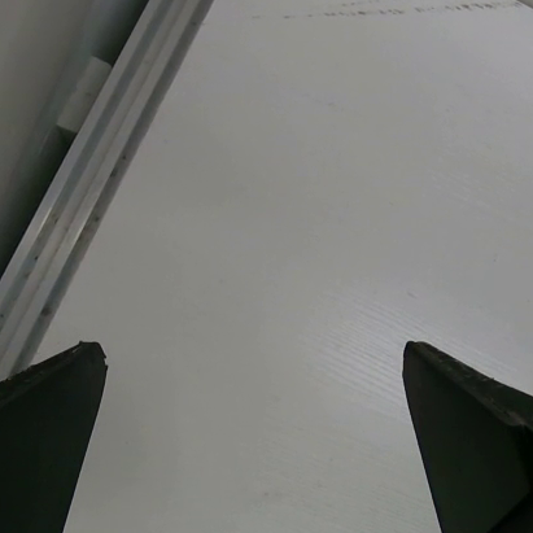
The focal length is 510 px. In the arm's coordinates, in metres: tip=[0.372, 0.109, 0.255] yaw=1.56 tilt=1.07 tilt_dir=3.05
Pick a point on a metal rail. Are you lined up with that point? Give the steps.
Metal rail: at (97, 200)
Going straight down, the gripper lands at: (217, 373)
Error right in the image ≈ -0.093 m
Error up in the image ≈ 0.133 m
Image right, in the arm's axes = (cos(yaw), sin(yaw)) = (cos(1.56), sin(1.56)) = (0.011, 1.000)
Image up, in the arm's axes = (-sin(yaw), cos(yaw)) = (-1.000, 0.011)
Move = error right × image right + error up × image up = -0.093 × (0.011, 1.000) + 0.133 × (-1.000, 0.011) = (-0.134, -0.092) m
New position = tip + move = (0.372, 0.109) + (-0.134, -0.092) = (0.238, 0.017) m
Distance to move = √((-0.134)² + (-0.092)²) = 0.163 m
Lined up (within 0.02 m)? 0.163 ≥ 0.02, so no
